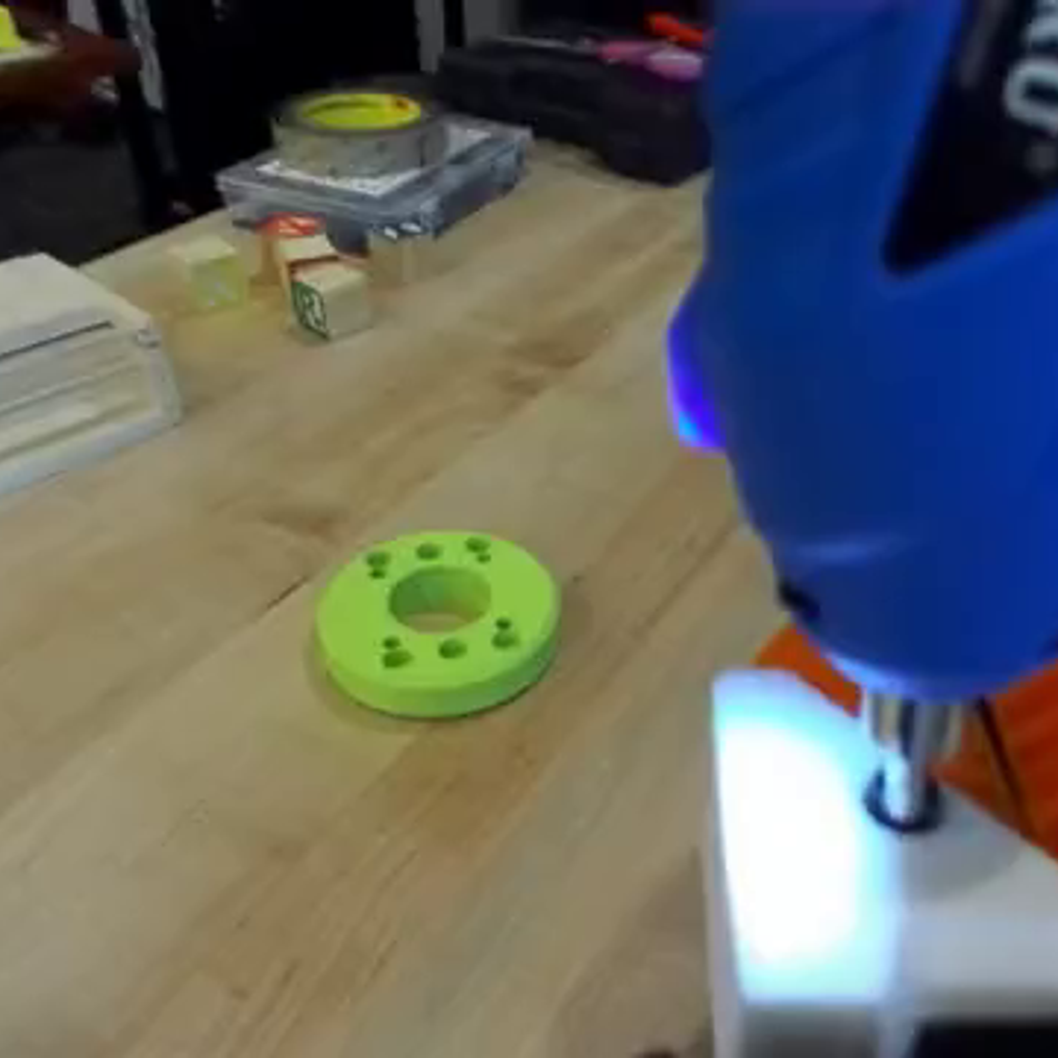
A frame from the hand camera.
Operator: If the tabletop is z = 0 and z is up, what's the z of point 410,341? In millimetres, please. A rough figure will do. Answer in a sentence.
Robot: Point 410,341 is 0 mm above the tabletop.
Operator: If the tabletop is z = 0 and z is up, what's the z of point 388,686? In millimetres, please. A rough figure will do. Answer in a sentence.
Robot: Point 388,686 is 17 mm above the tabletop.
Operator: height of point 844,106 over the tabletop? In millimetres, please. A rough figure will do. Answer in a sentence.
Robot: Measured up from the tabletop, point 844,106 is at 263 mm.
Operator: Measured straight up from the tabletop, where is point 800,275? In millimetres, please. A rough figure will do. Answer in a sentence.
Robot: Measured up from the tabletop, point 800,275 is at 252 mm.
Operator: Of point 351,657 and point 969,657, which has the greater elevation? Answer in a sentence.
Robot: Of point 351,657 and point 969,657, point 969,657 is higher.
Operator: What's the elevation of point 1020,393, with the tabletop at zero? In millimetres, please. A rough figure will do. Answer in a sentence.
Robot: Relative to the tabletop, the height of point 1020,393 is 247 mm.
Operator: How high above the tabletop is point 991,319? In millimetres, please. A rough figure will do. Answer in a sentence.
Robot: Point 991,319 is 252 mm above the tabletop.
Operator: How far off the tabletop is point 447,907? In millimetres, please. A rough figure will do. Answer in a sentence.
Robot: Point 447,907 is 0 mm above the tabletop.
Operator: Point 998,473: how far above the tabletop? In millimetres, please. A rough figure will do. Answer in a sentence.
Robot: Point 998,473 is 240 mm above the tabletop.
